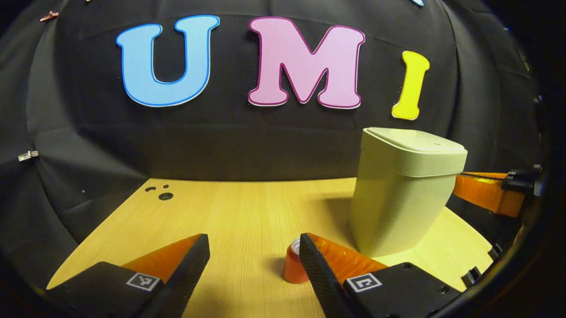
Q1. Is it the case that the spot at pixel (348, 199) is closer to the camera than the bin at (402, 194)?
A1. no

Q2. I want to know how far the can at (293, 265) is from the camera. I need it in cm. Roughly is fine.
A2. That's 28 cm.

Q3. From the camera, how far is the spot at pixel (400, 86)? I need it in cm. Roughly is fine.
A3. Looks like 51 cm.

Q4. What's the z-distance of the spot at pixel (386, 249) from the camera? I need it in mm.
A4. 339 mm.

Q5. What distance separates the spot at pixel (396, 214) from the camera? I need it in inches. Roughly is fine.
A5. Maybe 11 in.

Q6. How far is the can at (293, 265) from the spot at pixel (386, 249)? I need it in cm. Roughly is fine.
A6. roughly 22 cm

